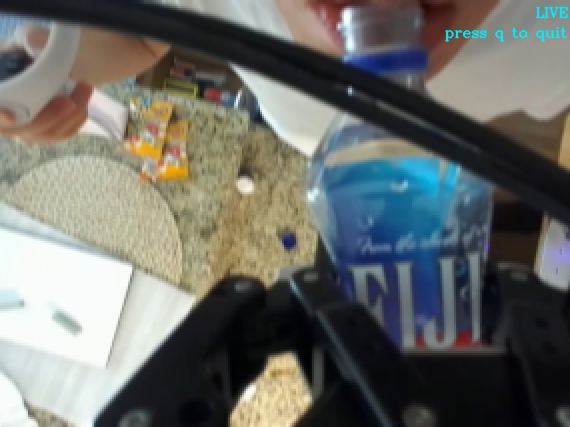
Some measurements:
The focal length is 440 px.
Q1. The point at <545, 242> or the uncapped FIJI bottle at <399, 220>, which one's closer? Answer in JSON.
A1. {"value": "uncapped FIJI bottle at <399, 220>"}

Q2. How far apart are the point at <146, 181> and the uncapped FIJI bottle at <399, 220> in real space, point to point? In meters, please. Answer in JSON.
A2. {"value_m": 0.774}

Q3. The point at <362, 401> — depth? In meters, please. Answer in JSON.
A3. {"value_m": 0.075}

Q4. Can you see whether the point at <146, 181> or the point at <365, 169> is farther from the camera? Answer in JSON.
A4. {"value": "point at <146, 181>"}

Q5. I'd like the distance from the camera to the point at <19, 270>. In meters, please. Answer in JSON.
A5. {"value_m": 0.842}

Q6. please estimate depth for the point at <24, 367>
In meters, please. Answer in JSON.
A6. {"value_m": 0.837}

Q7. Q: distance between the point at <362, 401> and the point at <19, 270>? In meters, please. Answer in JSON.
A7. {"value_m": 0.919}

